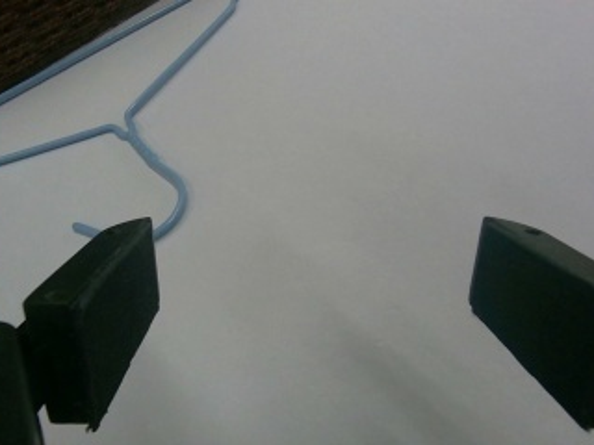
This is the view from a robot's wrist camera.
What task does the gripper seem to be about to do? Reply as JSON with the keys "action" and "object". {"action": "pick up", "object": "clothes hanger"}
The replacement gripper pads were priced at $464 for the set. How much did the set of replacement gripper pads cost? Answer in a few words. $464 for the set
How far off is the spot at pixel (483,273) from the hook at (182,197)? 15.2 cm
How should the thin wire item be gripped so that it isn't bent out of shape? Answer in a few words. Pinch it gently but securely
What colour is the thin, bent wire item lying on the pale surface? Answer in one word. Blue
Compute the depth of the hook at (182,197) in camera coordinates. 20.6 cm
